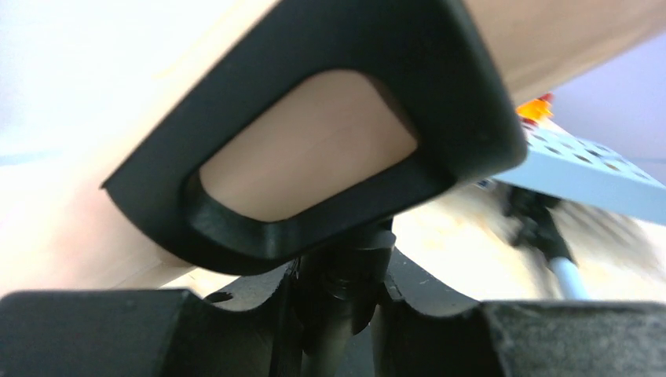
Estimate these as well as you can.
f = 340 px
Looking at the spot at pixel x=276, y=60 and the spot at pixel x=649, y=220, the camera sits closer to the spot at pixel x=276, y=60.
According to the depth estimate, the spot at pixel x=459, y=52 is four centimetres from the camera.
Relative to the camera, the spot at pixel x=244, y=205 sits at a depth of six centimetres.
